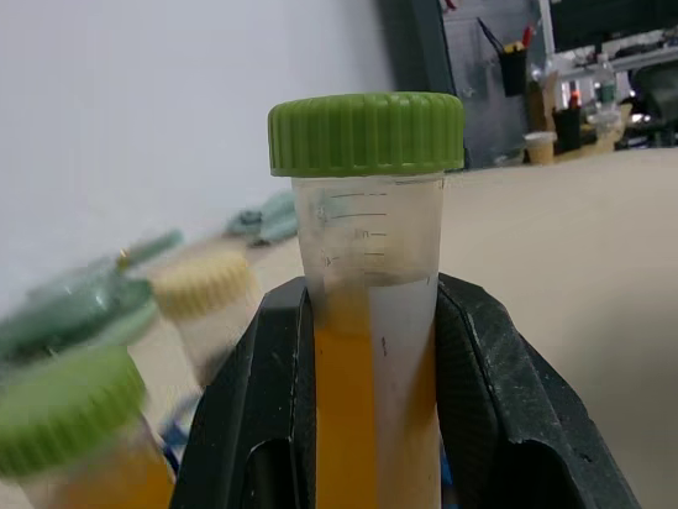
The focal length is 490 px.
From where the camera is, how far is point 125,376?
10.9 cm

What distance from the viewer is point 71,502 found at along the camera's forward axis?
0.10 m

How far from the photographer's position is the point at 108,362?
114 millimetres

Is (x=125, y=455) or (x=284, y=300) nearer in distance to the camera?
(x=284, y=300)

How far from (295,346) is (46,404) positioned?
6.5 centimetres

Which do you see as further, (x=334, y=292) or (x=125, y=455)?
(x=125, y=455)

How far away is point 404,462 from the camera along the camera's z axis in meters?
0.09

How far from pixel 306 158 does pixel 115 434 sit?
0.07 metres

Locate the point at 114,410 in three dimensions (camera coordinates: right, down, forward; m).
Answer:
(-0.048, 0.034, 0.103)

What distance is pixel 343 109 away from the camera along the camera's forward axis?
0.07m

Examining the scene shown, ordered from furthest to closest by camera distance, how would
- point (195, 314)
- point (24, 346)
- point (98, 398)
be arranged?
1. point (24, 346)
2. point (195, 314)
3. point (98, 398)

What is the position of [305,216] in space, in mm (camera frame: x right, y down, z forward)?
(-6, -6, 83)

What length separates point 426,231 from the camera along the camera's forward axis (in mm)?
80

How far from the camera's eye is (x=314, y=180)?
0.259 ft

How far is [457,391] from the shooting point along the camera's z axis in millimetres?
73

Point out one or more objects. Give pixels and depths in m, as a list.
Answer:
- green cap (366, 134): 0.069 m

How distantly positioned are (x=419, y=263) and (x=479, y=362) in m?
0.02
